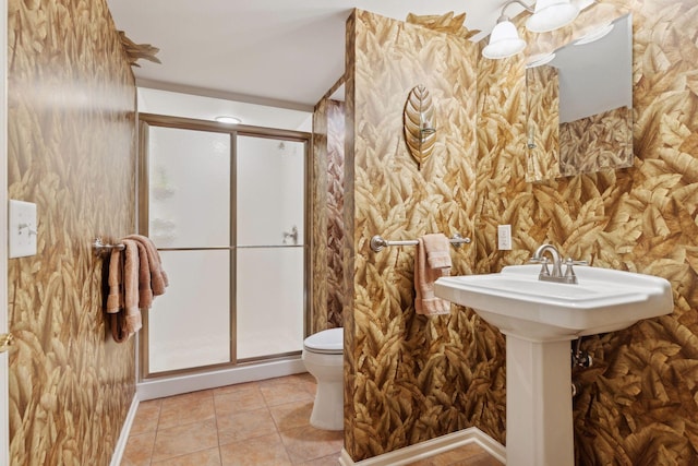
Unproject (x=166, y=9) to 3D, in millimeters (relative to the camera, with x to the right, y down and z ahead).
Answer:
(-884, -1082, 1739)

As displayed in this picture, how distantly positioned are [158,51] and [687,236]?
2676 millimetres

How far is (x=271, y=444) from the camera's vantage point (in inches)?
78.6

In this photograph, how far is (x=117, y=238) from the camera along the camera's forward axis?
1.86m

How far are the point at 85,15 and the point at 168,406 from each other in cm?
229

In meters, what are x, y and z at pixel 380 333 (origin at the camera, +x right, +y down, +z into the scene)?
(0.16, 0.50, 1.81)

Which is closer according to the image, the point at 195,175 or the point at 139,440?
the point at 139,440

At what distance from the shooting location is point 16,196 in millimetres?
813

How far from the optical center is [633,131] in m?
1.34

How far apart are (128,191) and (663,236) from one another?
2641mm

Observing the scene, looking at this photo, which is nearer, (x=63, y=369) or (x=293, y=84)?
(x=63, y=369)

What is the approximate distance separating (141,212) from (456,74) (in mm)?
2287

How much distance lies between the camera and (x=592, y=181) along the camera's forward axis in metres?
1.49

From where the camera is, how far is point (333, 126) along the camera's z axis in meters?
2.81

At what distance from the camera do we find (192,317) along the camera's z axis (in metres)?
2.78

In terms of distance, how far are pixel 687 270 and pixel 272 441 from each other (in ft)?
6.76

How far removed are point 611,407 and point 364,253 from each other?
118 cm

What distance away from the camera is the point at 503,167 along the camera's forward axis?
6.24 feet

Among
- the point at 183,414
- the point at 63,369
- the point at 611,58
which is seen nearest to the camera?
the point at 63,369

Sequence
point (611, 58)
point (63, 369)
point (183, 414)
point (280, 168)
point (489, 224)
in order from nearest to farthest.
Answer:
point (63, 369) → point (611, 58) → point (489, 224) → point (183, 414) → point (280, 168)

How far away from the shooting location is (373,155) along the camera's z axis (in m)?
1.80

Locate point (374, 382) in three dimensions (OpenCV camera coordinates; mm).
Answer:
(127, 742, 1786)
